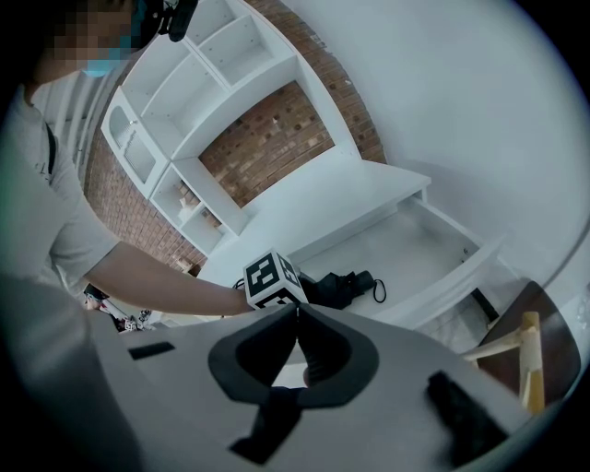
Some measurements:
Question: Can you tell how far point [354, 284] is from the camera?
Answer: 10 in

Question: How far is point [337, 189] located from point [366, 144]?
Answer: 25 in

Question: Is it the case that point [249, 266] lies farther from the camera than point [366, 144]?
Answer: nope

Question: How much distance separates the camera from point [293, 145]?
Answer: 30 in

